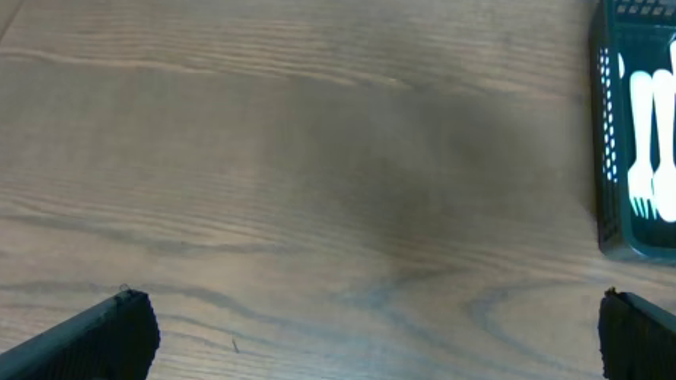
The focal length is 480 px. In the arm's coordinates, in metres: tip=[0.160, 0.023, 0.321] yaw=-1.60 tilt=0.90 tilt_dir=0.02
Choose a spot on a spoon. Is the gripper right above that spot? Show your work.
Spoon: pixel (670, 190)
Where the gripper would land: (395, 361)
Offset right in the image ≈ 0.253 m
Offset up in the image ≈ 0.141 m
Image right, in the arm's axes = (cos(yaw), sin(yaw)) = (cos(-1.60), sin(-1.60)) = (-0.029, -1.000)
Image up, in the arm's axes = (-sin(yaw), cos(yaw)) = (1.000, -0.029)
Move = offset right × image right + offset up × image up = 0.253 × (-0.029, -1.000) + 0.141 × (1.000, -0.029) = (0.134, -0.257) m
Target = tip + move = (0.160, 0.023) + (0.134, -0.257) = (0.294, -0.234) m
Length of the move = √(0.134² + (-0.257)²) = 0.290 m
Lined up (within 0.02 m)? 0.290 ≥ 0.02, so no
